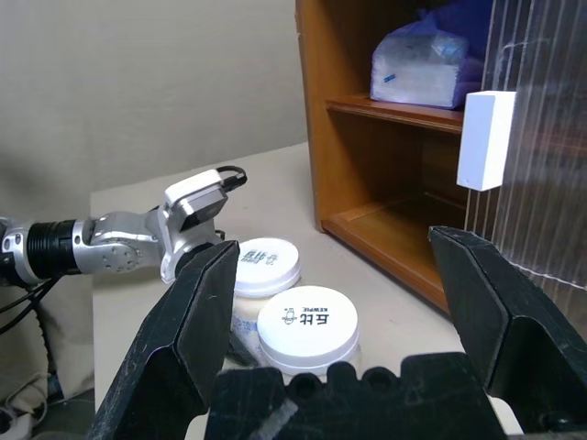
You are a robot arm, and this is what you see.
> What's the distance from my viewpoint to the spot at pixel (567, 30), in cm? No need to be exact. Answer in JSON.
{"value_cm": 18}
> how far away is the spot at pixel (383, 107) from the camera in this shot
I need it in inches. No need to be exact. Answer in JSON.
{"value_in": 13}
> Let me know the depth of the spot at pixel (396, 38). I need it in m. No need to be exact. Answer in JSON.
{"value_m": 0.32}
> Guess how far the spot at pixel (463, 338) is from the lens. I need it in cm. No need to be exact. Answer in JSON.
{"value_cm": 9}
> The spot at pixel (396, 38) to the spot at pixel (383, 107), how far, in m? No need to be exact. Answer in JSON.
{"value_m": 0.06}
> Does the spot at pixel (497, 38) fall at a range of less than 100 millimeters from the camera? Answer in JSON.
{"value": false}
